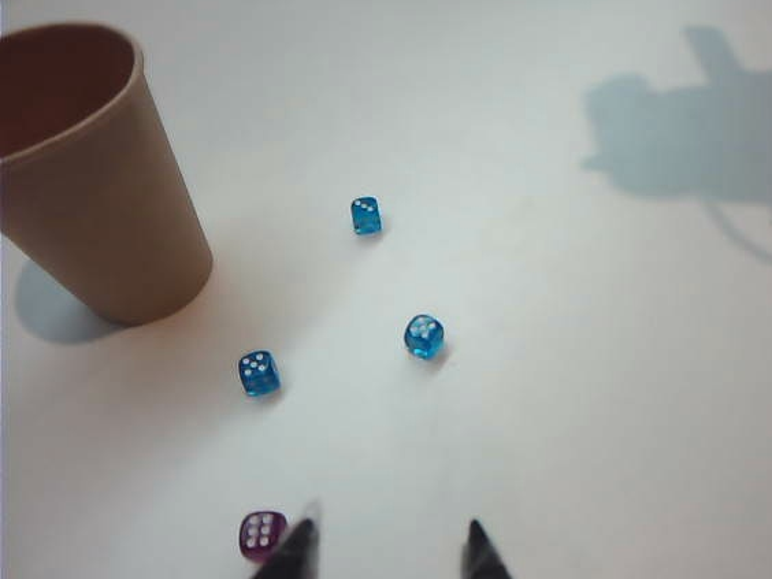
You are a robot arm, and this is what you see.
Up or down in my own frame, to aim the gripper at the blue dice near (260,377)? Down
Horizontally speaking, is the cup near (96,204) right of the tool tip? No
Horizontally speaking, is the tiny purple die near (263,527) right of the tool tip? No
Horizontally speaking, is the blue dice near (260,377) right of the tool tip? No
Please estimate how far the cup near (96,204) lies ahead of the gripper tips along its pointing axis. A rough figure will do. ~12 centimetres
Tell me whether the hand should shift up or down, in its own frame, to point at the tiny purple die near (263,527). Down
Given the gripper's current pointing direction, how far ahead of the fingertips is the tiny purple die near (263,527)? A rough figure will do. ~7 centimetres
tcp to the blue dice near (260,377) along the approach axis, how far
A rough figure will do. ~12 centimetres
